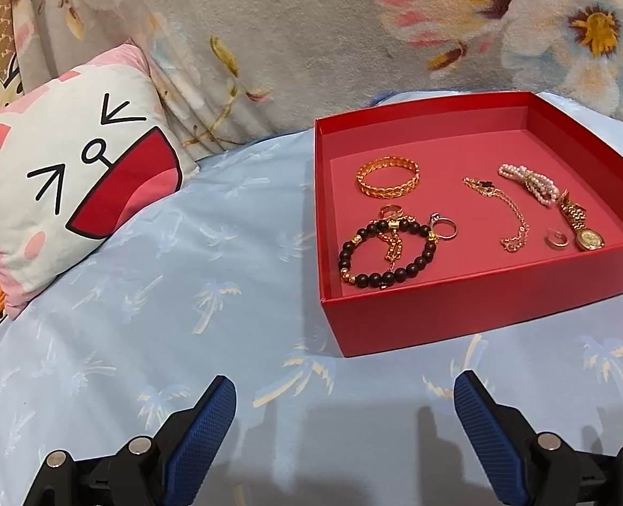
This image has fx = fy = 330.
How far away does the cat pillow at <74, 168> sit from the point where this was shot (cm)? 34.9 centimeters or so.
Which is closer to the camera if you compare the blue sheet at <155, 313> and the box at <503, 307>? The closer one is the box.
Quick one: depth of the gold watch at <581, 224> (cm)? I'd say 18.4 centimeters.
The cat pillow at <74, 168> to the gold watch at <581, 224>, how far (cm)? About 55.3 centimeters, straight-line.
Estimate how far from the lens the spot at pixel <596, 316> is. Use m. That's 0.138 meters.
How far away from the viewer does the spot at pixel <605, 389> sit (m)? Roughly 0.104 meters.
